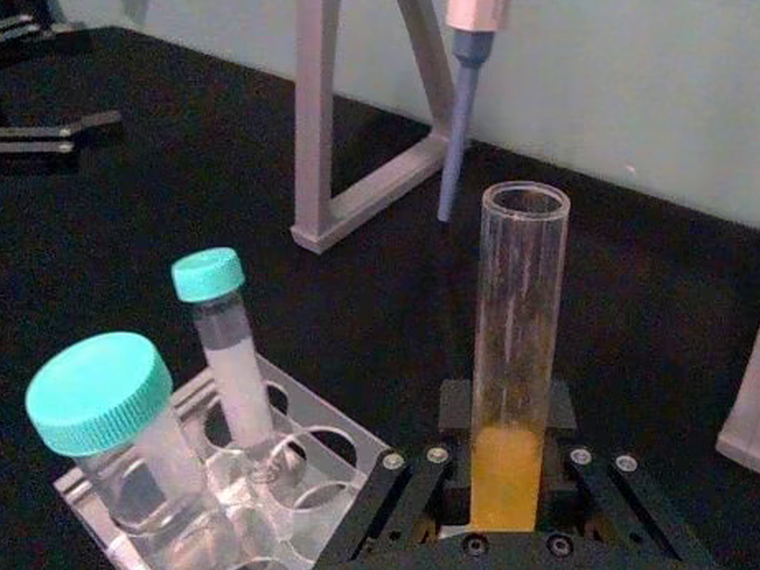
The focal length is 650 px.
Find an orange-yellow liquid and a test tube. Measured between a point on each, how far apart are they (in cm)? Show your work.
Orange-yellow liquid: pixel (505, 453), depth ≈ 13.6 cm
Test tube: pixel (498, 417), depth ≈ 13.3 cm
Offset across the image ≈ 0.9 cm
Depth offset = 13.6 - 13.3 = 0.3 cm
Total distance = sqrt(offset across the image^2 + depth offset^2) = sqrt(0.9^2 + 0.3^2) = 0.9 cm
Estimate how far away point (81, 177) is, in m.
0.508
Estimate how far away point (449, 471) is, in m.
0.134
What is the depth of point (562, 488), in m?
0.133
